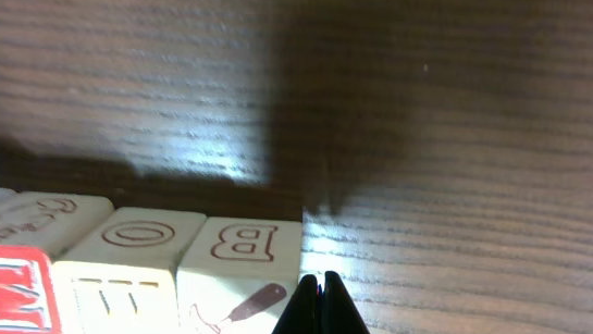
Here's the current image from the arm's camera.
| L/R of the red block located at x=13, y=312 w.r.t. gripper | Left |
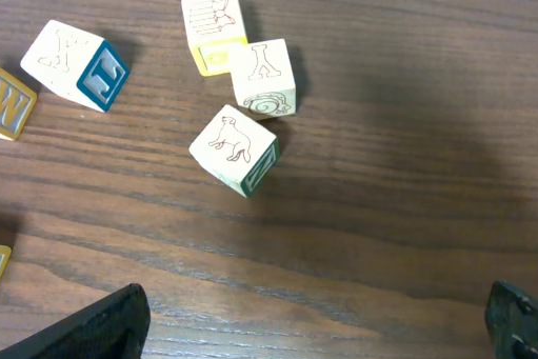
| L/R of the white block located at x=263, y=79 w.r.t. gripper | Left |
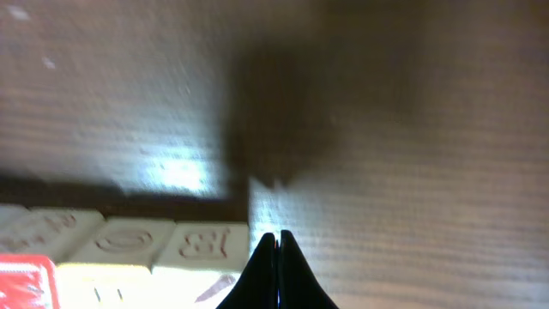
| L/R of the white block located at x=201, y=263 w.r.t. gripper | Left |
